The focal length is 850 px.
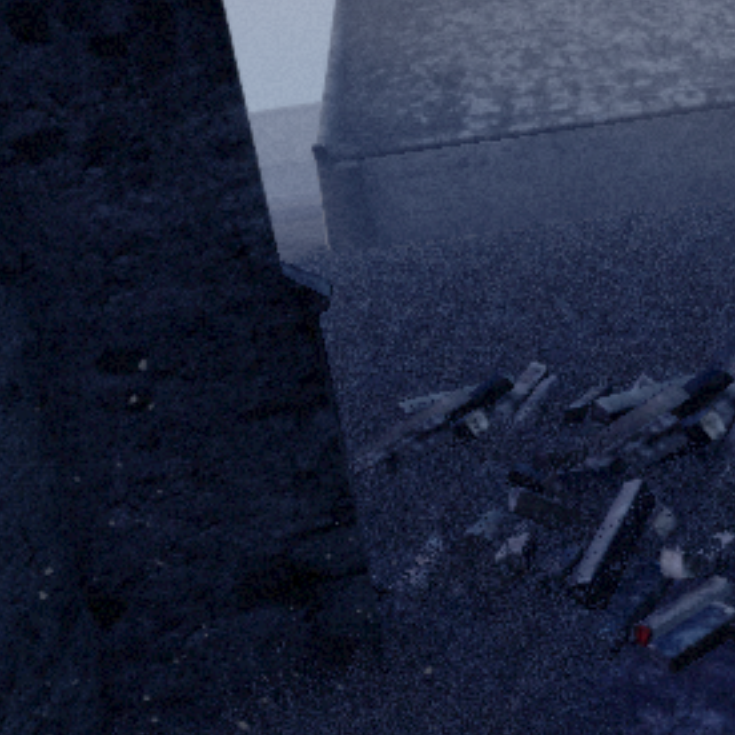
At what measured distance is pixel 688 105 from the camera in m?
23.2

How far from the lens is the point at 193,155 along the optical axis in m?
3.79

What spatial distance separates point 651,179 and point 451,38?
27.4ft

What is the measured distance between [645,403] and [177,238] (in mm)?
4220

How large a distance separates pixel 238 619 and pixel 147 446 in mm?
947

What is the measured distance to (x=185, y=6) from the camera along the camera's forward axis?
3.65m

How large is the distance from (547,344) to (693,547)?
5357 millimetres

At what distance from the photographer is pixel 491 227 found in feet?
82.8

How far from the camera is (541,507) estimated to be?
550 centimetres

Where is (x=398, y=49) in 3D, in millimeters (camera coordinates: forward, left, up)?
(27257, -1082, 10742)

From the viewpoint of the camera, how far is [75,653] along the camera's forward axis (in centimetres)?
407

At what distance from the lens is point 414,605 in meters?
4.90

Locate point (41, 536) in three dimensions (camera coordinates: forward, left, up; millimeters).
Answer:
(3863, 1314, -651)

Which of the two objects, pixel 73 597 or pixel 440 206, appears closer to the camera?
pixel 73 597

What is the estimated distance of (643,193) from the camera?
24.3 metres

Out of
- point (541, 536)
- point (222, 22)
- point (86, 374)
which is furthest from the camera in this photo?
point (541, 536)

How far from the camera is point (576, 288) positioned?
42.6 feet

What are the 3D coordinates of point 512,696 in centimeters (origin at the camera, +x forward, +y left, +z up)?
(406, -69, -144)

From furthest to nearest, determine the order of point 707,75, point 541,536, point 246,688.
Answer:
point 707,75 → point 541,536 → point 246,688

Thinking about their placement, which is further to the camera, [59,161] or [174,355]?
[174,355]

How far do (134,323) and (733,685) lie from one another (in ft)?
11.1

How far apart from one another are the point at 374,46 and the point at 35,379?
26.2 m
